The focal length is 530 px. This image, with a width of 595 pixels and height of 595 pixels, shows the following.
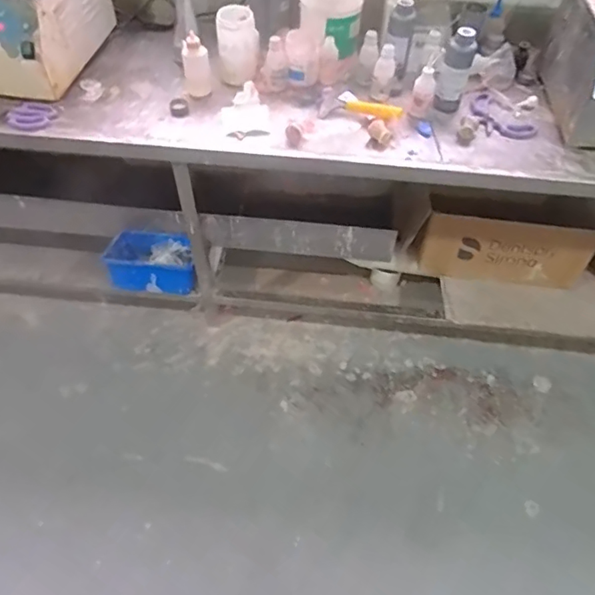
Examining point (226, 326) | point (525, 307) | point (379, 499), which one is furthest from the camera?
point (226, 326)

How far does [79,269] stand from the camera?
1.792 metres

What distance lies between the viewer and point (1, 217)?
1780 mm

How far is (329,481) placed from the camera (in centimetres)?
150.4

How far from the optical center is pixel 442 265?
167.6 cm

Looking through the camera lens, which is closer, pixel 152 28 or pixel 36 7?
pixel 36 7

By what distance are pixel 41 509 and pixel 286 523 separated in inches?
31.02

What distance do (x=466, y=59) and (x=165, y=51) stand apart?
834mm

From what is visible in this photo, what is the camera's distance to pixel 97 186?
1.800 meters

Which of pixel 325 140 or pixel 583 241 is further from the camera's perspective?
pixel 583 241

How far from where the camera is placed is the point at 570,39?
4.074 feet

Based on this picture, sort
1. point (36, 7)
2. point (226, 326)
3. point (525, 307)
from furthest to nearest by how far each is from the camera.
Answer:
point (226, 326), point (525, 307), point (36, 7)

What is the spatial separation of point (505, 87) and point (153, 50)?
97.5 centimetres

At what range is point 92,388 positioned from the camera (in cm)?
174.8

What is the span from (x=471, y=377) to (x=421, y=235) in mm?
481

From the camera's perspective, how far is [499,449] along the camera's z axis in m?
1.485

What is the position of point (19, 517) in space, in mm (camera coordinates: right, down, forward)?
(-890, 704, 1683)

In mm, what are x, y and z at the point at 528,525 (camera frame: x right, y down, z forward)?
(595, 588, 1353)

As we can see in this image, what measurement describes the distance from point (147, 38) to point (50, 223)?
2.280 ft

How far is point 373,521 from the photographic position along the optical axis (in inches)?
56.03

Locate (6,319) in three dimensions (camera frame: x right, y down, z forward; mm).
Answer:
(-995, 76, 1796)

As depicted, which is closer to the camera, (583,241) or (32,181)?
(583,241)

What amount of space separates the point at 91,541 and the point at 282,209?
123.3cm
